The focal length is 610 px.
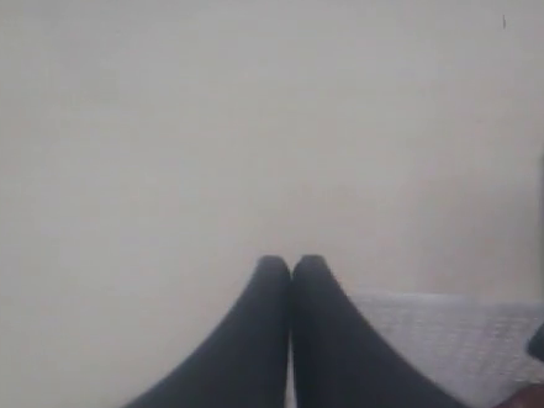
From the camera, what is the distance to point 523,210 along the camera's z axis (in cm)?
44.3

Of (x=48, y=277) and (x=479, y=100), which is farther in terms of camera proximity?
(x=479, y=100)

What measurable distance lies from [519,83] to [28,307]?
1.399 ft

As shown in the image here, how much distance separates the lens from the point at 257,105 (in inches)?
20.29

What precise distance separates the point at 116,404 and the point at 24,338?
78 mm

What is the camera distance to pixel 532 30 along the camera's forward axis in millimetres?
562

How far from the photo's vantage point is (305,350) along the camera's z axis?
0.09 metres

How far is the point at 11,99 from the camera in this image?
52.7 cm

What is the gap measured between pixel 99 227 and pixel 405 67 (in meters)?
0.30

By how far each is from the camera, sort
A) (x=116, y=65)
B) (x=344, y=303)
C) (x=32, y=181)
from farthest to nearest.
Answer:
1. (x=116, y=65)
2. (x=32, y=181)
3. (x=344, y=303)

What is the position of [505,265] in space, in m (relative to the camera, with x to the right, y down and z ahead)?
(0.160, 0.042, 0.418)

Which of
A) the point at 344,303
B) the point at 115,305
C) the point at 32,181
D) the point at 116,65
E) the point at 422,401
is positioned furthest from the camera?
the point at 116,65

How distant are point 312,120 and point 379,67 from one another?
0.297 feet

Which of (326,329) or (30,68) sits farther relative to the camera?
(30,68)

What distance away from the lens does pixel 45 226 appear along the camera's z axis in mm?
450

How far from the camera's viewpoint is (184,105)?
0.52 meters

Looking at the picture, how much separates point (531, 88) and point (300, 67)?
203mm

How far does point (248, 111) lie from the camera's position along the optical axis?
51.1cm

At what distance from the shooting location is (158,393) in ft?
0.23

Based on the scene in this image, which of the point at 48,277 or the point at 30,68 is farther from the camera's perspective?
the point at 30,68

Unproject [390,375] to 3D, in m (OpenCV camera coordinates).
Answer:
(0.014, 0.021, 0.076)

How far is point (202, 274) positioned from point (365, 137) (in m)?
0.17

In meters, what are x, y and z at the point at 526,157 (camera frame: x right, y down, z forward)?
(0.200, -0.037, 0.471)
